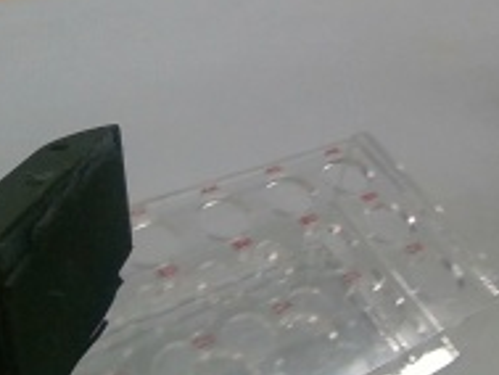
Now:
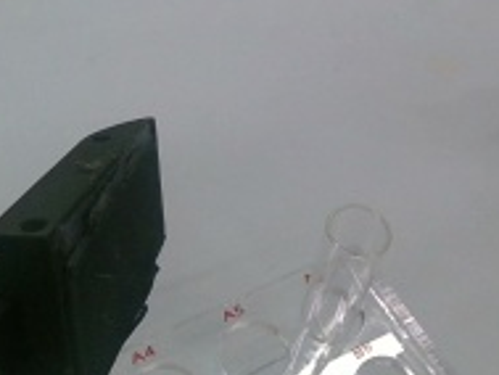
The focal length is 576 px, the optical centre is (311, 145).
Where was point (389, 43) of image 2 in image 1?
[397, 31]
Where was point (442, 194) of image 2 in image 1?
[443, 145]
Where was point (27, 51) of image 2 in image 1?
[92, 33]
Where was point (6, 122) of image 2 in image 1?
[78, 84]
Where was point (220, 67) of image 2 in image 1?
[252, 47]
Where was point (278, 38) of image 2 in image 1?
[301, 26]
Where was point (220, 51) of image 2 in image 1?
[251, 35]
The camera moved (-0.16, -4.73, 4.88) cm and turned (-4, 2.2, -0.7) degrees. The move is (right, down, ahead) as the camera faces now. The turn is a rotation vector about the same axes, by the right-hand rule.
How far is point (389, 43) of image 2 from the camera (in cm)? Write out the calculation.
Same point in image 1: (397, 31)
Lens distortion: small
Without the rotation = (397, 31) rotated by (4, -2.2, 0.7) degrees = (377, -10)
Parallax in y = -10 - 43 = -53 px
Pixels from centre = -10 - 145 = -155 px
Depth = (focal length * move down - pixels from centre * move ahead) / parallax = (576 * (-4.73) - (-155) * 4.88) / (-53) = (-2724.48 - (-756.4)) / (-53) = -1968.08 / (-53) = 37.1 cm
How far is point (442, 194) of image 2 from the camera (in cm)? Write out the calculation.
Same point in image 1: (443, 145)
Lens distortion: small
Without the rotation = (443, 145) rotated by (4, -2.2, 0.7) degrees = (420, 106)
Parallax in y = 106 - 194 = -88 px
Pixels from centre = 106 - 145 = -39 px
Depth = (focal length * move down - pixels from centre * move ahead) / parallax = (576 * (-4.73) - (-39) * 4.88) / (-88) = (-2724.48 - (-190.32)) / (-88) = -2534.16 / (-88) = 28.8 cm
